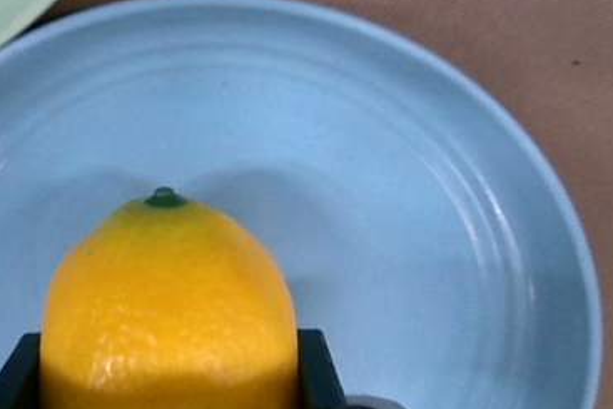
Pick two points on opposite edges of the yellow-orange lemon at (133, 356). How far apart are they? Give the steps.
True size ≈ 5.3 cm
Edge pixels: (40, 356), (298, 356)
Size in pixels = 298 - 40 = 258 px
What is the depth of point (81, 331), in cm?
12.8
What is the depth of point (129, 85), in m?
0.16
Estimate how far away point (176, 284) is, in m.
0.13
